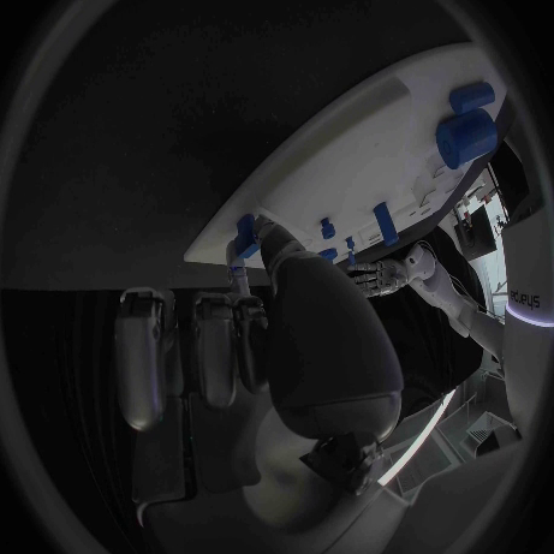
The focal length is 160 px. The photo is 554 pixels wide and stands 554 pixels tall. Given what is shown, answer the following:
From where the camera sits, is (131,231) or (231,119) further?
(131,231)

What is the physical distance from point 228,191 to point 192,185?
2.7cm

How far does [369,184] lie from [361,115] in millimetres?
61

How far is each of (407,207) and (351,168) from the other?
20.8cm

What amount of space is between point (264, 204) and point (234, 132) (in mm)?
42

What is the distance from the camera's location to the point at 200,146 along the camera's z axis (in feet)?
0.237

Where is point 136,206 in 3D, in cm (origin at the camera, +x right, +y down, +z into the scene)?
(-9.9, -4.0, 8.3)

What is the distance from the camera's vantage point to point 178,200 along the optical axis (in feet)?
0.321

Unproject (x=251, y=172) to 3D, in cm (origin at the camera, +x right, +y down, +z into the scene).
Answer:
(-1.7, -5.9, 10.3)

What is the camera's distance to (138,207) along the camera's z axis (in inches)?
3.35

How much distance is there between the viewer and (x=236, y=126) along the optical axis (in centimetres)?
7.1

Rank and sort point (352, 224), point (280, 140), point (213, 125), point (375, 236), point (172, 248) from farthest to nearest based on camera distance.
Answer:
point (375, 236) > point (352, 224) > point (172, 248) > point (280, 140) > point (213, 125)

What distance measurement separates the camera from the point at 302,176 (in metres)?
0.090

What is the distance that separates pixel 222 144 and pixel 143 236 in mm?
98

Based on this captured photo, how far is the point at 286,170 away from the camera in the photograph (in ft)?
0.290

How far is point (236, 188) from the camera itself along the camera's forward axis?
11.0 centimetres

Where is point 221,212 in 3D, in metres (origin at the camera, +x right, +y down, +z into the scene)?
(-0.044, -0.042, 0.119)

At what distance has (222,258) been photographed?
0.630 ft

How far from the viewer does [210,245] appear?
0.155 metres

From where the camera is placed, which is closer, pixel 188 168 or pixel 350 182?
pixel 188 168

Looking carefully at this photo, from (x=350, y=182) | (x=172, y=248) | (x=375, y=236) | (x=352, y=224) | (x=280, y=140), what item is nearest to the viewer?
(x=280, y=140)

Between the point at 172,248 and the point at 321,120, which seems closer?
the point at 321,120

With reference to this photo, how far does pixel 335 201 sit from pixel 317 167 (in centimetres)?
4.6
